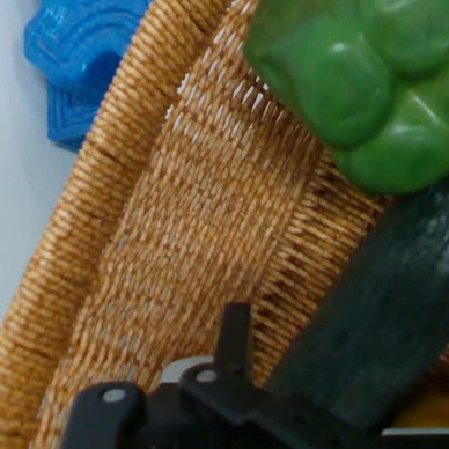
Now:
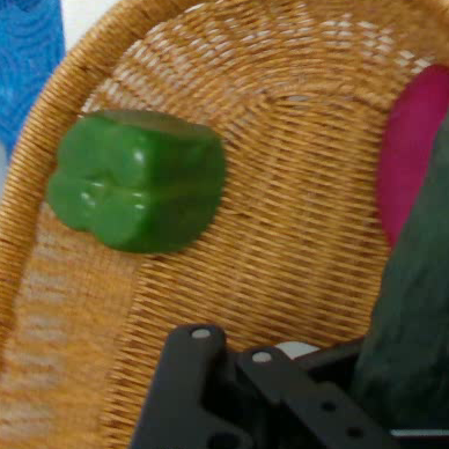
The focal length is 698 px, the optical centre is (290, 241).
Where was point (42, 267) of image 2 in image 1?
[148, 206]
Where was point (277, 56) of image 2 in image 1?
out of view
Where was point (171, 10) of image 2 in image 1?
out of view
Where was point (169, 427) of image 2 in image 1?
on the gripper
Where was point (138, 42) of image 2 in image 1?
out of view
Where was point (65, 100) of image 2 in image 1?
out of view
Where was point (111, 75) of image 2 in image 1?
out of view
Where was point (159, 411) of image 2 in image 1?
on the gripper
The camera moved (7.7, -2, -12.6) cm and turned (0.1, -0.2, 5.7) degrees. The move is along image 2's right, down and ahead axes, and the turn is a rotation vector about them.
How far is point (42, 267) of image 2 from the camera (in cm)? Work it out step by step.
Same point in image 1: (148, 206)
Lens distortion: small
Without the rotation = (148, 206) rotated by (-0.1, 0.2, -5.7) degrees = (148, 221)
Shift in x = 148 - 42 = 106 px
Pixels from centre = 148 - 290 = -142 px
Depth = (focal length * move right - pixels from centre * move ahead) / shift = (698 * 7.7 - (-142) * (-12.6)) / 106 = (5374.6 - 1789.2) / 106 = 3585.4 / 106 = 33.8 cm
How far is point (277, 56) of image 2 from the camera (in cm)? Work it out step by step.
Same point in image 1: out of view, so can't triangulate
Depth ~ 32.9 cm
